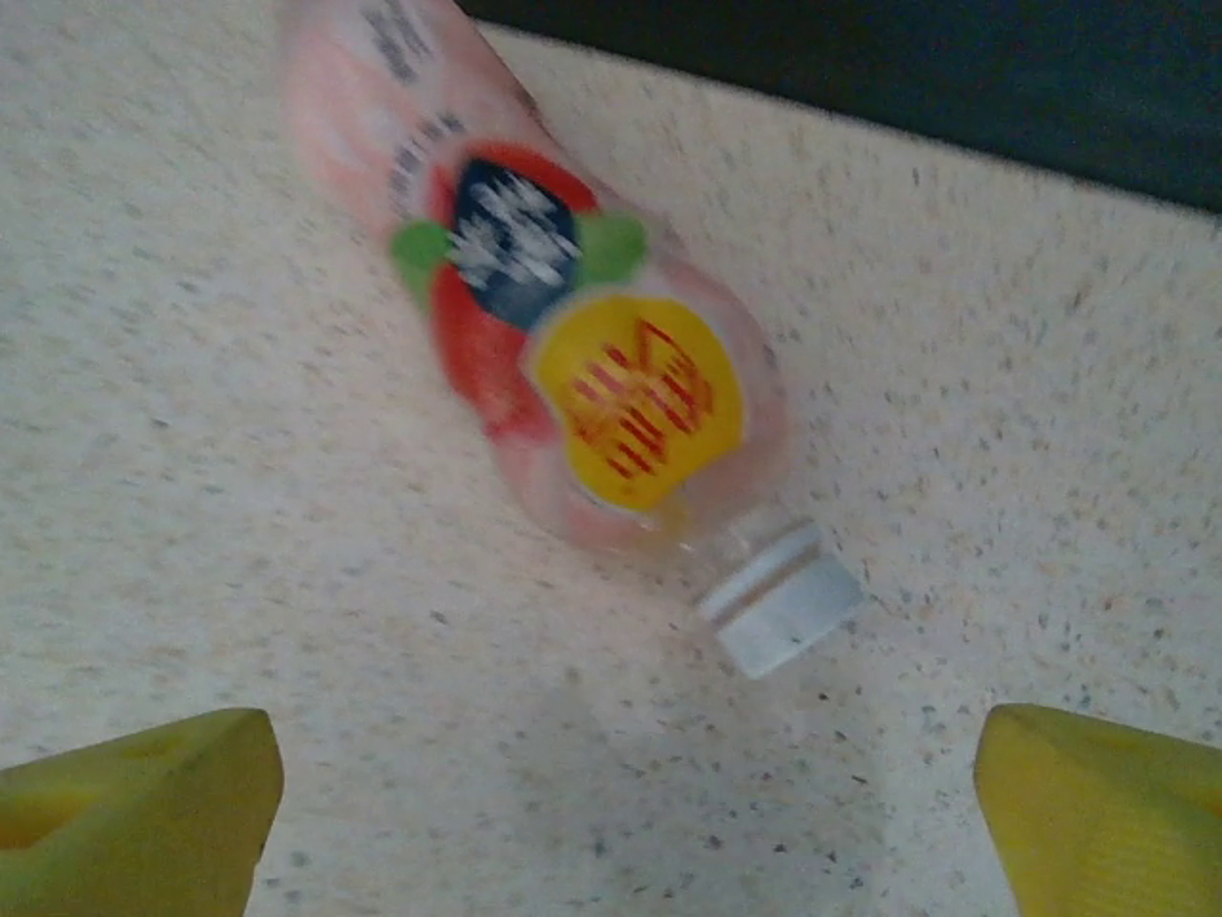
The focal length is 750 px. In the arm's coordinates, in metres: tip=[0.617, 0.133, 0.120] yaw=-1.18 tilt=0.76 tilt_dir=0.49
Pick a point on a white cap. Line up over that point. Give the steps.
White cap: pixel (785, 600)
Where the gripper would land: (662, 718)
Gap right in the picture: about 0.027 m
Gap up in the picture: about 0.023 m
Picture right, in the arm's axes = (cos(yaw), sin(yaw)) = (cos(-1.18), sin(-1.18)) = (0.381, -0.925)
Picture up, in the arm's axes = (-sin(yaw), cos(yaw)) = (0.925, 0.381)
Move = gap right * picture right + gap up * picture up = 0.027 * (0.381, -0.925) + 0.023 * (0.925, 0.381) = (0.032, -0.016) m
Target = tip + move = (0.617, 0.133) + (0.032, -0.016) = (0.649, 0.117) m
Distance to move = sqrt(0.032^2 + (-0.016)^2) = 0.036 m
Lined up to begin with (within 0.02 m)? 0.036 >= 0.02, so no
